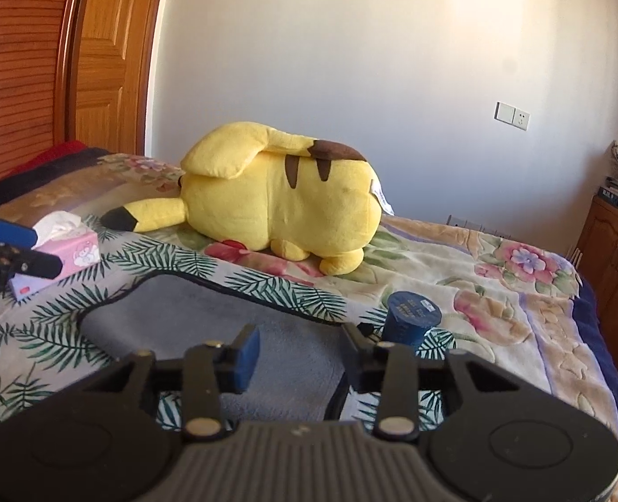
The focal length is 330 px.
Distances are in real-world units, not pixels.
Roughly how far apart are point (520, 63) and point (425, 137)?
0.606 metres

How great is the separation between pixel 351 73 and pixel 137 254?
4.108 feet

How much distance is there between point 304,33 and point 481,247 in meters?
1.223

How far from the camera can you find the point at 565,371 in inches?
15.36

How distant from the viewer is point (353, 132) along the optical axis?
1.425 m

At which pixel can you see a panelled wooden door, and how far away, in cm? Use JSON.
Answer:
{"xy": [109, 60], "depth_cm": 120.1}

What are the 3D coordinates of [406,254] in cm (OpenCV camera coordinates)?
(20.2, 0.7, 66.3)

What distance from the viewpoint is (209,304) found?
38.8 centimetres

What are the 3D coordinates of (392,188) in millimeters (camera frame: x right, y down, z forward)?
(387, -289, 1476)

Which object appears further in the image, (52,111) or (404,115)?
(404,115)

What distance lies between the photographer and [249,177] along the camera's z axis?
54.7 centimetres

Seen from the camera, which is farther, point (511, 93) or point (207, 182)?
point (511, 93)

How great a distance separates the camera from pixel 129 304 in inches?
13.53

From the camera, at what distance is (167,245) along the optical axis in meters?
0.505

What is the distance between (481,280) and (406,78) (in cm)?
103.8

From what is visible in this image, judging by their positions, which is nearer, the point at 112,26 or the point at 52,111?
the point at 52,111

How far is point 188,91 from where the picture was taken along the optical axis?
154.4 cm

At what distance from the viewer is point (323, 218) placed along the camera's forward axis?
1.753 ft
